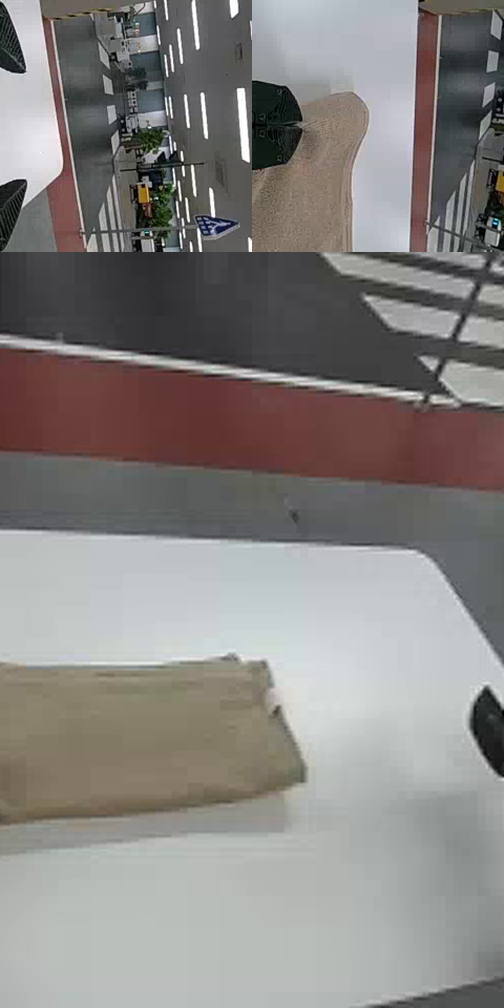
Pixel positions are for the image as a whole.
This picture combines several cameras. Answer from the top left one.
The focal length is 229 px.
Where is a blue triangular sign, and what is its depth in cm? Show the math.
Pixel: (216, 227)
Opposite edges: (198, 227), (238, 227)
Size in pixels = 238 − 198 = 40 px
Real size ≈ 45.6 cm
Distance = focal length × real size / size in pixels = 229 × 45.6 / 40 = 261.1 cm
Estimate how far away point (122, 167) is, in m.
7.396
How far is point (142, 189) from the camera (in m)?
9.064
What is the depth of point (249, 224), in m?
4.134
